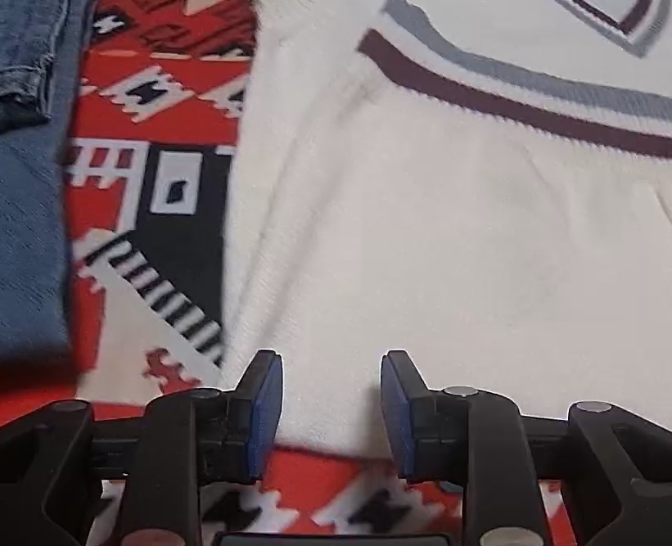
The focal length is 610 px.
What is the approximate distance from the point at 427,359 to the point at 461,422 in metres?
0.09

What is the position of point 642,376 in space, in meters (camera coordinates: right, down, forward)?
(0.112, 0.039, 0.201)

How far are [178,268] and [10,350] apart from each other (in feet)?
0.23

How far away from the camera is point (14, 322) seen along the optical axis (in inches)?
6.04

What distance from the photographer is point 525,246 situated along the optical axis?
0.726 ft

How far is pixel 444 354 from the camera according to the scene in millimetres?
194

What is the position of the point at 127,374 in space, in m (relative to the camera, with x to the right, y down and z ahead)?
(-0.066, 0.033, 0.184)

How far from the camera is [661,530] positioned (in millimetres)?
59

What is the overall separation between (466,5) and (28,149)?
0.23 metres

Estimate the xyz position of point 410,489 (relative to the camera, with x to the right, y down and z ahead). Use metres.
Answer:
(0.023, 0.068, 0.181)

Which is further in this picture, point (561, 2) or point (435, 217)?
point (561, 2)

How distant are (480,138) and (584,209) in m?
0.05

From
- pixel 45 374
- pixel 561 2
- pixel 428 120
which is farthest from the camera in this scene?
pixel 561 2

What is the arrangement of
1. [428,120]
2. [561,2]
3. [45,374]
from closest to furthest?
[45,374] < [428,120] < [561,2]

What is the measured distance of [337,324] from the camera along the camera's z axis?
19.4cm

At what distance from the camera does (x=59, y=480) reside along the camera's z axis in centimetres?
7.2

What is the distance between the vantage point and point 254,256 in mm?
200

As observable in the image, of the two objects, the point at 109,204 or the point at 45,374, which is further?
the point at 109,204

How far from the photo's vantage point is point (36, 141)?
0.19m

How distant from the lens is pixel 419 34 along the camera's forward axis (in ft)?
0.85

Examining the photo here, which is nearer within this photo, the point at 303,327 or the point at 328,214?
the point at 303,327

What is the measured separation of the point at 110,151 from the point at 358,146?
0.325 ft

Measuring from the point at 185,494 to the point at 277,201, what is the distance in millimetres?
149
